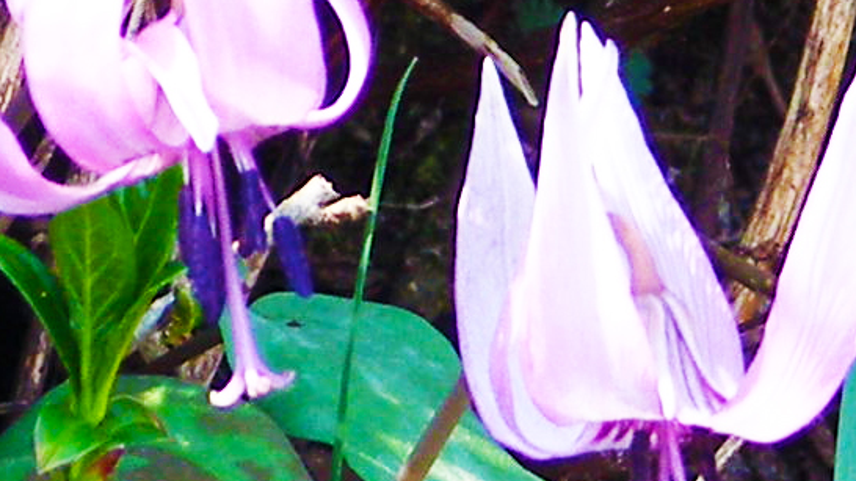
* **the point at (326,320) camera distance:** 36.9 centimeters
* **the point at (502,25) distance from viewpoint:** 48.2 centimeters
* **the pink katakuri flower seen at (654,293) distance to camera:** 29.2 centimeters
